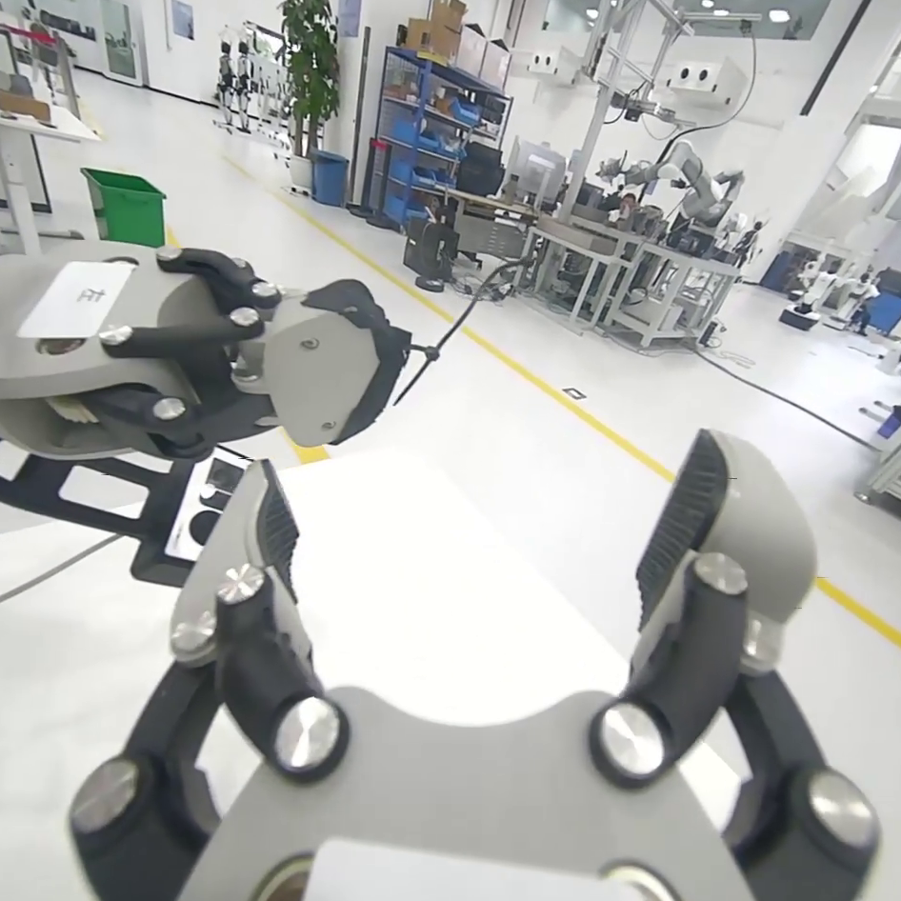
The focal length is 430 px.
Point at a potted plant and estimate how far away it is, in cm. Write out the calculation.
Location: (310, 40)
Edge pixels: (292, 88), (338, 85)
Apparent size = √((338 - 292)² + (88 - 85)²) = 46 px
Actual size ≈ 47.1 cm
Depth = focal length × actual size / apparent size = 430 × 47.1 / 46 = 440.3 cm
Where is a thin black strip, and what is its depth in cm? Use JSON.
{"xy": [852, 27], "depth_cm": 462.2}
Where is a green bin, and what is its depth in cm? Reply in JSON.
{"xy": [129, 211], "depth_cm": 190.1}
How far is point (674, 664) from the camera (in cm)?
6.3
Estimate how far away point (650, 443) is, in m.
2.275
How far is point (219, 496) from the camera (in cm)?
21.2
